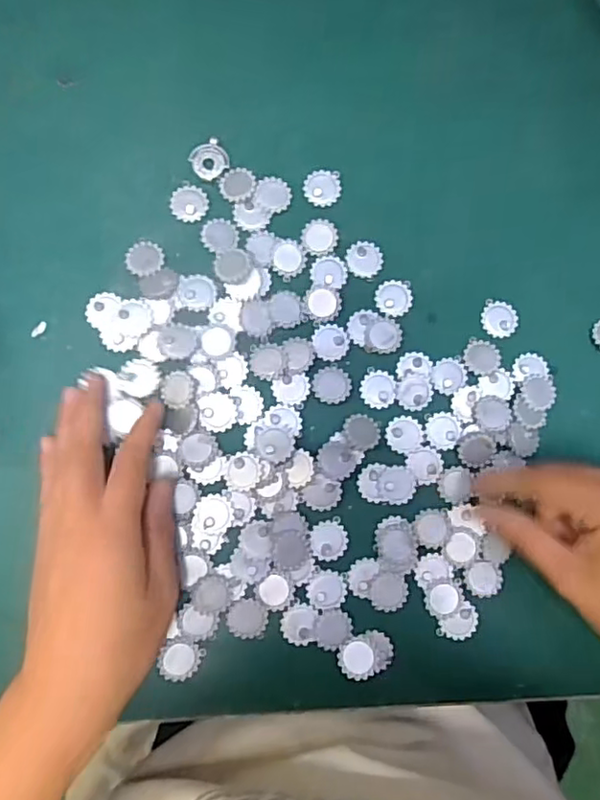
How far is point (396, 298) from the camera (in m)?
0.348
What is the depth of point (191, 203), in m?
0.343
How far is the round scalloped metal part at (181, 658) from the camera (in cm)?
31.5
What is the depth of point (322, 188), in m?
0.350
